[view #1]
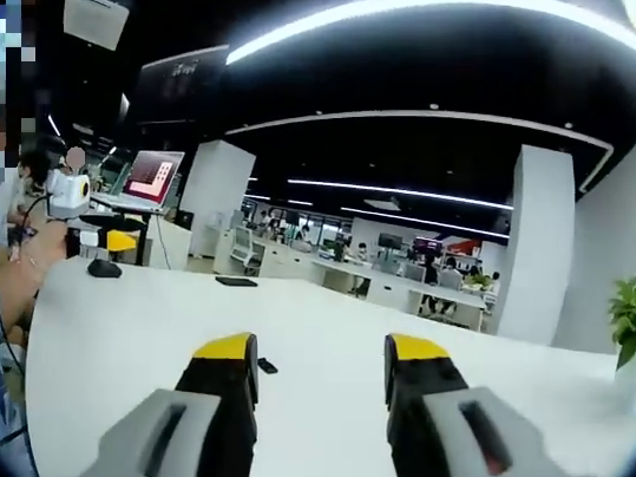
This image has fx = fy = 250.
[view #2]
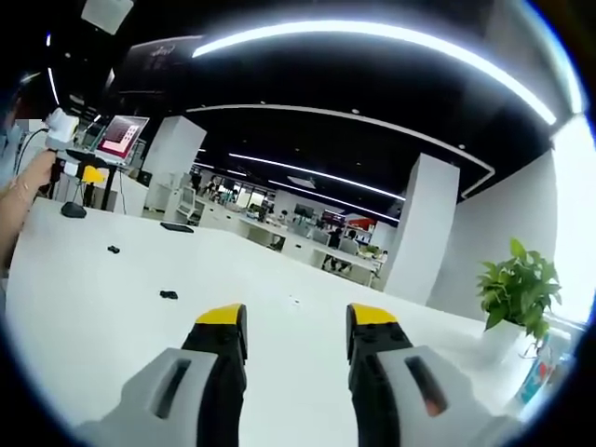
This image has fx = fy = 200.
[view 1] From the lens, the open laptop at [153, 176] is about 84 centimetres away.
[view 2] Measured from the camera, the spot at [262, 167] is 423 centimetres away.
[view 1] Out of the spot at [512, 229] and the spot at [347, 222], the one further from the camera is the spot at [347, 222].
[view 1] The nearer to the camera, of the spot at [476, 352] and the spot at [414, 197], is the spot at [476, 352].
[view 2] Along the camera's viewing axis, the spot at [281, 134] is 359 centimetres out.
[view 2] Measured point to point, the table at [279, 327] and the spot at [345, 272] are 394 centimetres apart.
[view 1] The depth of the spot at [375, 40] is 152 centimetres.
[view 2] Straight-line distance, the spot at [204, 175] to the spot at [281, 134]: 222 centimetres.
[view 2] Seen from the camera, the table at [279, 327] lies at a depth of 32 centimetres.
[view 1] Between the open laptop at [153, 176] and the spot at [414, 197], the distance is 427 centimetres.
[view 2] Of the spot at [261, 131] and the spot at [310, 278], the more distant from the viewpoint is the spot at [261, 131].
